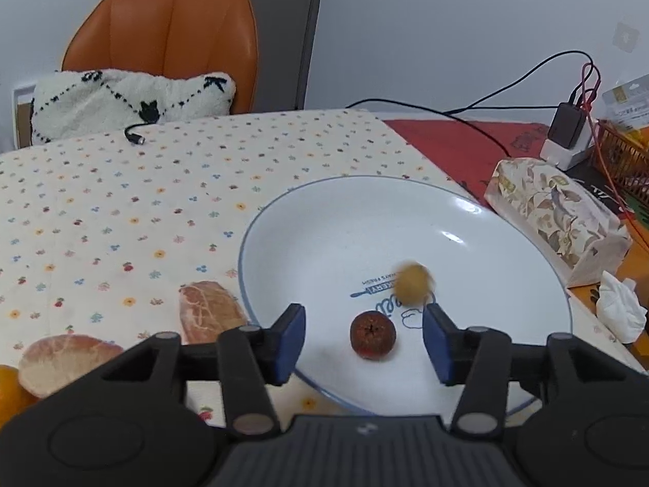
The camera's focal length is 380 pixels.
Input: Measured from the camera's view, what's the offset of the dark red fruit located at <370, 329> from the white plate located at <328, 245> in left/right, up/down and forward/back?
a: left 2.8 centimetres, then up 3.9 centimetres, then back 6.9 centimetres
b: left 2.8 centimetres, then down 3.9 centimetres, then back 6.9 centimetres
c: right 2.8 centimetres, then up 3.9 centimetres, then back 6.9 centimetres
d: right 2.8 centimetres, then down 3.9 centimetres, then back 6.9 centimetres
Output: d
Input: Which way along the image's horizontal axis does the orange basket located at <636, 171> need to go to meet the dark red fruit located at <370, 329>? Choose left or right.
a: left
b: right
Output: a
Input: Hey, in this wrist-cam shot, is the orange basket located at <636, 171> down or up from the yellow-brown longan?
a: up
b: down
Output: a
